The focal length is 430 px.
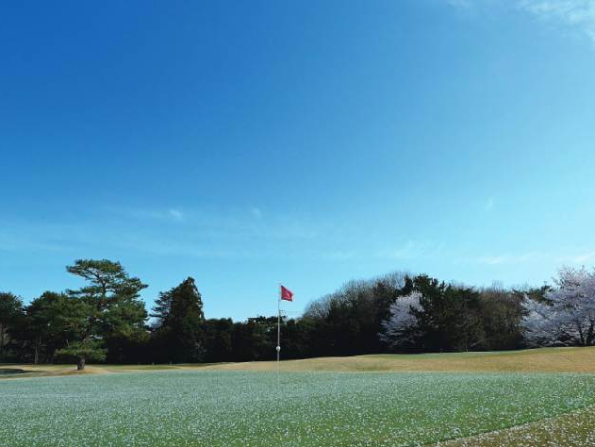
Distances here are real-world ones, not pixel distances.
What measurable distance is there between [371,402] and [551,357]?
23.1m

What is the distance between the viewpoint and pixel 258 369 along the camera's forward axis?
125ft

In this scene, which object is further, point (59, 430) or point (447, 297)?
point (447, 297)

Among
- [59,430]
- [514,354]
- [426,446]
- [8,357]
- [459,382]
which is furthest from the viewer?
[8,357]

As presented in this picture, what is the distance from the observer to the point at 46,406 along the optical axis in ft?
51.4

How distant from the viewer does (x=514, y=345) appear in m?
59.8

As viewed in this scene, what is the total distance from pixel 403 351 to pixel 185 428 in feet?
172

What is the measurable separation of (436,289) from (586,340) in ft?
53.0

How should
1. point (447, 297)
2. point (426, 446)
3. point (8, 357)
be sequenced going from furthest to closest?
point (8, 357) → point (447, 297) → point (426, 446)

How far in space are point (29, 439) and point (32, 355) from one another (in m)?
67.5

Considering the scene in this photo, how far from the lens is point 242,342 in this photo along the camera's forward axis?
57791 millimetres

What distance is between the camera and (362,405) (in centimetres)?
1373

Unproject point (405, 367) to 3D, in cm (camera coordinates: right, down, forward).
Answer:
(822, 1117, 3443)

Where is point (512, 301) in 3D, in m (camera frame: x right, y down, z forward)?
(32.67, 12.05, 69.70)

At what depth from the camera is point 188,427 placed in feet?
36.6

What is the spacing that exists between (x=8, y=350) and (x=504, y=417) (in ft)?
256

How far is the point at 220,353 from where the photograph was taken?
58.0 meters

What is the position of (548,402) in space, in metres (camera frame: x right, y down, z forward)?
(6.97, 5.03, 12.89)

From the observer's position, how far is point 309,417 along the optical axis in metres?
12.1

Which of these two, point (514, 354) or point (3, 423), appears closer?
point (3, 423)

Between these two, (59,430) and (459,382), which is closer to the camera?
(59,430)

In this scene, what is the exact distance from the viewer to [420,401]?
1421 cm

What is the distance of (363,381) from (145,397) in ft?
35.8
